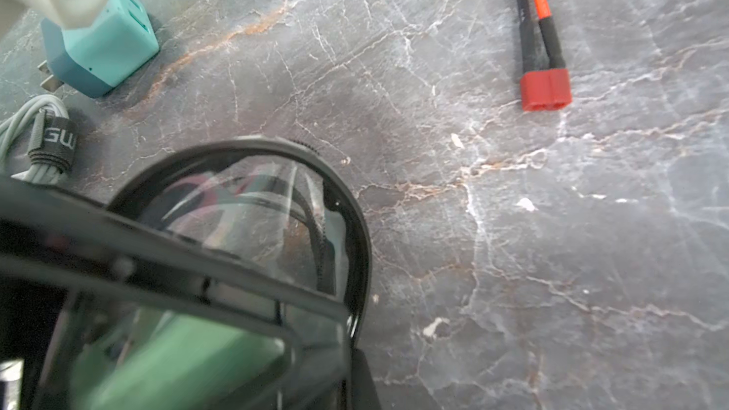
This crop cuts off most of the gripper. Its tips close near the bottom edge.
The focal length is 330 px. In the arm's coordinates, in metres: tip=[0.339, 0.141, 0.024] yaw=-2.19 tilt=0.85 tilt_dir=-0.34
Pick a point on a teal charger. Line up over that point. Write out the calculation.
Teal charger: pixel (102, 49)
Where the gripper would land: (340, 382)
Offset right in the picture ≈ -0.117 m
Offset up in the picture ≈ 0.129 m
Picture right, in the arm's axes = (cos(yaw), sin(yaw)) = (cos(-2.19), sin(-2.19)) = (-0.580, -0.814)
Picture up, in the arm's axes = (-sin(yaw), cos(yaw)) = (0.814, -0.580)
Move = offset right · picture right + offset up · picture up = -0.117 · (-0.580, -0.814) + 0.129 · (0.814, -0.580) = (0.173, 0.020) m
Target = tip + move = (0.339, 0.141) + (0.173, 0.020) = (0.512, 0.161) m
Distance to move = √(0.173² + 0.020²) = 0.174 m
Lined up before the move (within 0.02 m)? 0.174 ≥ 0.02, so no
